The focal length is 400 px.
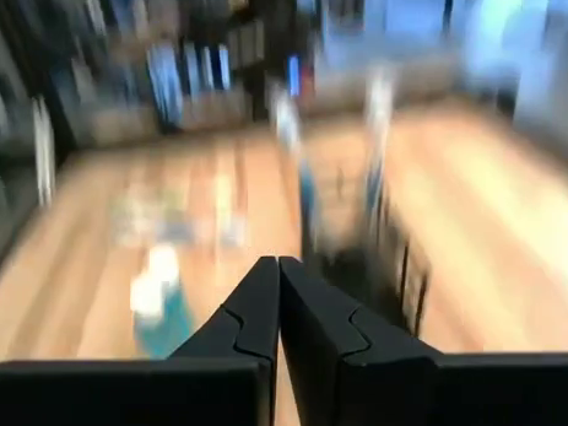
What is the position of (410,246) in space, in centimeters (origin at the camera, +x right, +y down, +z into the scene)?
(13.0, 3.4, 43.2)

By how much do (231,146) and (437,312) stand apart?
0.412m

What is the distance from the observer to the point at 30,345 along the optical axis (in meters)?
0.366

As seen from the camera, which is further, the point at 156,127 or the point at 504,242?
the point at 156,127

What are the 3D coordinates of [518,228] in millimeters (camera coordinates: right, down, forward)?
(242, 16, 440)

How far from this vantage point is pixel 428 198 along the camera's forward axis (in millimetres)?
496

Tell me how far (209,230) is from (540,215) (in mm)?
366

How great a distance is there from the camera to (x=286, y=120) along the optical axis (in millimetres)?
304

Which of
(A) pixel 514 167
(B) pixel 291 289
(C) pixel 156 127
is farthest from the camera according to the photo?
(C) pixel 156 127

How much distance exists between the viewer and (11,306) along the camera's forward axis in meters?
0.408

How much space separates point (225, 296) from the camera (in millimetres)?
398

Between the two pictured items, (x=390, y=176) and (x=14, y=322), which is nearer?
(x=14, y=322)

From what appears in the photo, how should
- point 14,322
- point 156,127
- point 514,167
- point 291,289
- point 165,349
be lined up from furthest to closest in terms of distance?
point 156,127
point 514,167
point 14,322
point 165,349
point 291,289

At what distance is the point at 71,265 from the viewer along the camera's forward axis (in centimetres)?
45.3

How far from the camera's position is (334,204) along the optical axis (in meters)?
0.502

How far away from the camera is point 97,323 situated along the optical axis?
15.05 inches

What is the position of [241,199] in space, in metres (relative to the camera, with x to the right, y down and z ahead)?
(-0.058, -0.018, 0.530)

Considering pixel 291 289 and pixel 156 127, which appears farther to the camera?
pixel 156 127

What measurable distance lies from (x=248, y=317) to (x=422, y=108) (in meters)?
0.690

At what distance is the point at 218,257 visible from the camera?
1.454ft

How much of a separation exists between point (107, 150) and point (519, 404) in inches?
29.31

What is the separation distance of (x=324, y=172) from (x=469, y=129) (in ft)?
0.764

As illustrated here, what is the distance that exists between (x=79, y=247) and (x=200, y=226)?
0.155 metres
